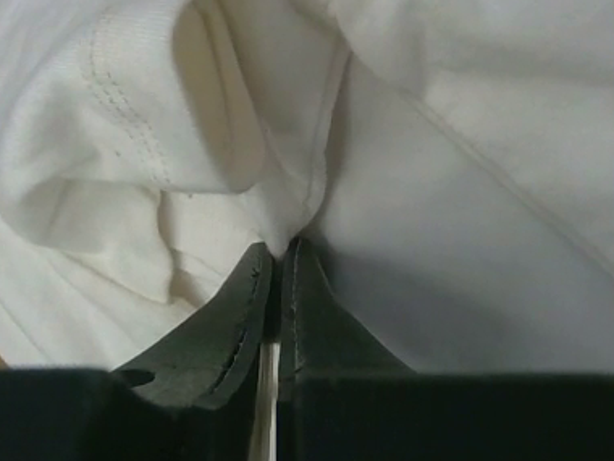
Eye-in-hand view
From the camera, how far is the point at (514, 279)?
12.0 centimeters
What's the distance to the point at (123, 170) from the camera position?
12.7 centimeters
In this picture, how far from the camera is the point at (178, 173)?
11.8 centimeters
